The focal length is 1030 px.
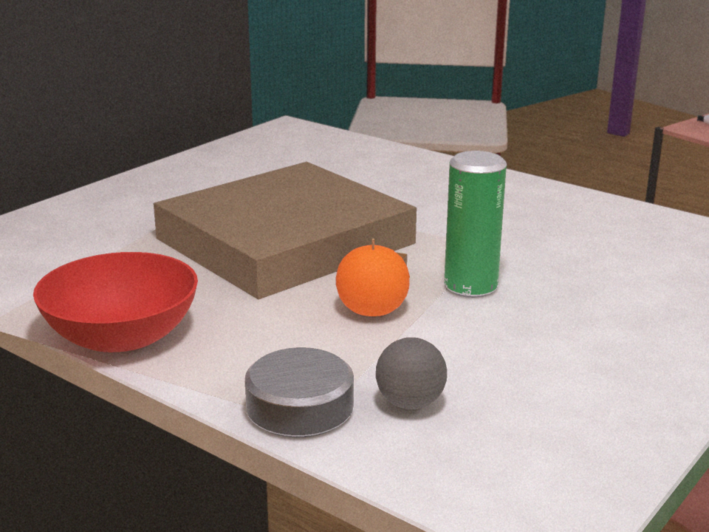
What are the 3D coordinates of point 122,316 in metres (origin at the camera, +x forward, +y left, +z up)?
(0.950, 0.214, -0.047)

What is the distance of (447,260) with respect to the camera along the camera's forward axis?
39.19 inches

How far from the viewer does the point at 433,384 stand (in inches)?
31.17

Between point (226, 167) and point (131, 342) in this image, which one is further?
point (226, 167)

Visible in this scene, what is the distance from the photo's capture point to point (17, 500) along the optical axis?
1.421 meters

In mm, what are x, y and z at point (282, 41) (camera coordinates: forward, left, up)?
(3742, 262, 818)

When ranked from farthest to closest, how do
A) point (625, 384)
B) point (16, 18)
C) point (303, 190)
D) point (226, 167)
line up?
1. point (226, 167)
2. point (16, 18)
3. point (303, 190)
4. point (625, 384)

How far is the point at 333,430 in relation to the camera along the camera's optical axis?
79.2 centimetres

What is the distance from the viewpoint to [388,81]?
162.45 inches

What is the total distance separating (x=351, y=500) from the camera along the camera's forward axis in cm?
72.5

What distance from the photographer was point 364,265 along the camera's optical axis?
3.042 feet

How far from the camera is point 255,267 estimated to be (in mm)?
977

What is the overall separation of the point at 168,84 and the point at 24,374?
0.443 metres

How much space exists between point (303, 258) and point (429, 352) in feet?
0.825

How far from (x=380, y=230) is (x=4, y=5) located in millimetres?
530

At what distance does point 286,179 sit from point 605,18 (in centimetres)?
399.9

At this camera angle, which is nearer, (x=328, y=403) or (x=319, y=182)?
(x=328, y=403)

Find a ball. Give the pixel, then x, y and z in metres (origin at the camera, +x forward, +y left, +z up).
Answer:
(411, 373), at (0.786, -0.044, -0.082)
